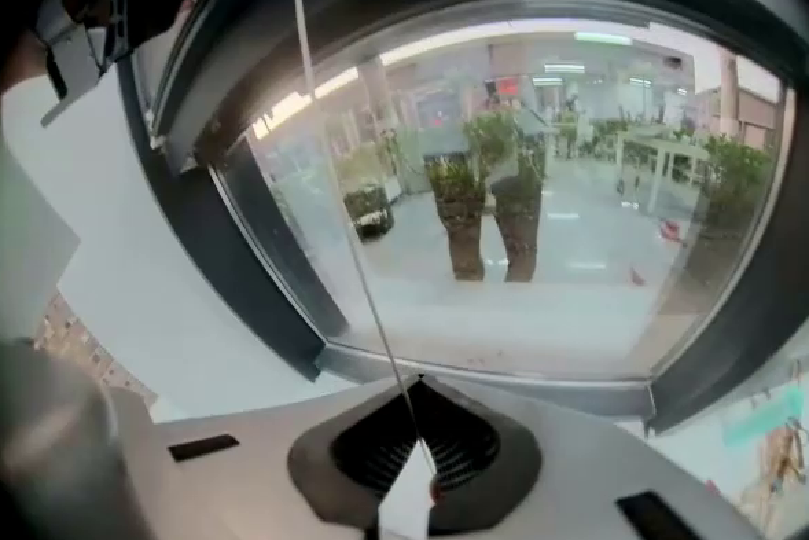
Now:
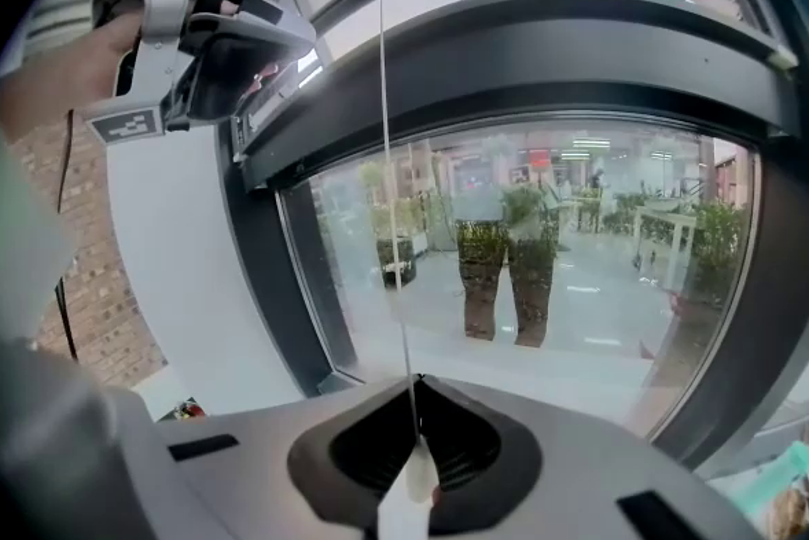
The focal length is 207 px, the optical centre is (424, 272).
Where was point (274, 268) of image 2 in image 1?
[230, 254]
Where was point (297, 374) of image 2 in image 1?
[286, 356]
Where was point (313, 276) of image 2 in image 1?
[277, 251]
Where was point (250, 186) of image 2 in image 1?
[176, 170]
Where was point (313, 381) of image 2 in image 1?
[307, 359]
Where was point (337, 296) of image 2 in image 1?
[309, 265]
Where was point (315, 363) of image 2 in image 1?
[304, 341]
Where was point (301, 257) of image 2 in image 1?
[257, 233]
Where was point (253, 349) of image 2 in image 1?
[237, 346]
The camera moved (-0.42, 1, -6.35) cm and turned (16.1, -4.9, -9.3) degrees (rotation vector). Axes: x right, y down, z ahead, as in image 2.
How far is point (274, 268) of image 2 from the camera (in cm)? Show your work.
Same point in image 1: (230, 254)
Lens distortion: too large to triangulate
Estimated depth ≈ 43.3 cm
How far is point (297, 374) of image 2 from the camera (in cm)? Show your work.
Same point in image 1: (286, 356)
Lens distortion: too large to triangulate
Estimated depth ≈ 48.2 cm
